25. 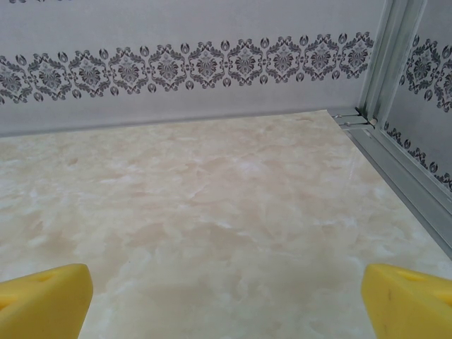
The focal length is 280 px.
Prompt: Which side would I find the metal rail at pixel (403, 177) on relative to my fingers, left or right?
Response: right

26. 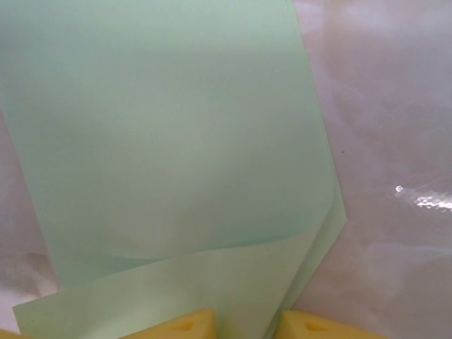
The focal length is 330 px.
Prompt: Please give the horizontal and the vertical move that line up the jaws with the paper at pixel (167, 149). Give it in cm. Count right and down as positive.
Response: [-2.4, -4.6]

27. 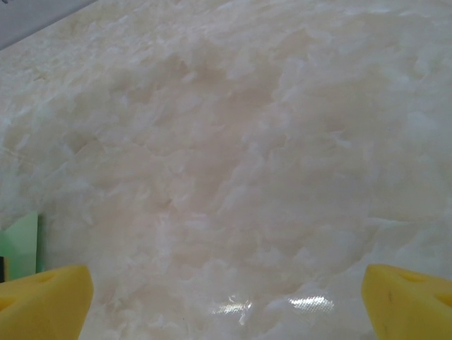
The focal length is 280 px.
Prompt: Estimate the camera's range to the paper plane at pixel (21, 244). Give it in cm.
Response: 27.3

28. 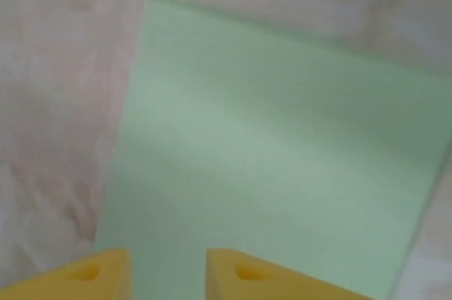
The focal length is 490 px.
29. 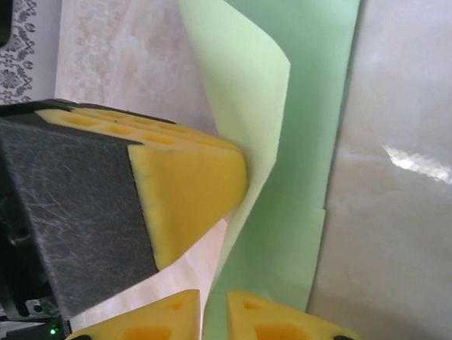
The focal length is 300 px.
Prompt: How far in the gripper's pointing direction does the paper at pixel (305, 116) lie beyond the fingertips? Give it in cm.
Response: 2.5

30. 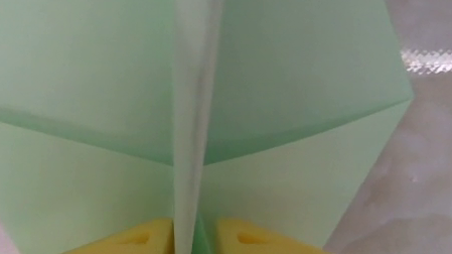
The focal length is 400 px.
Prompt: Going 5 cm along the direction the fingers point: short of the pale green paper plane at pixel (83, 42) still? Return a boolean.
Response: false

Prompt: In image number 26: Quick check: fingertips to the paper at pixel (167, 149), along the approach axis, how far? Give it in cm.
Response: 2.1

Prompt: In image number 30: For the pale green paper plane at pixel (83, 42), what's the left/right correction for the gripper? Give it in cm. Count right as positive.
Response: -2.8

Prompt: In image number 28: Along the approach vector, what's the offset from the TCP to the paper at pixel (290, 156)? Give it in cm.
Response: 4.4

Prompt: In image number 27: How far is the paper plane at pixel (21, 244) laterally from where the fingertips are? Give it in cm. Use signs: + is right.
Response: -20.4

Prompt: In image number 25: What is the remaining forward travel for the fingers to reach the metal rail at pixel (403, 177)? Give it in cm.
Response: 22.9

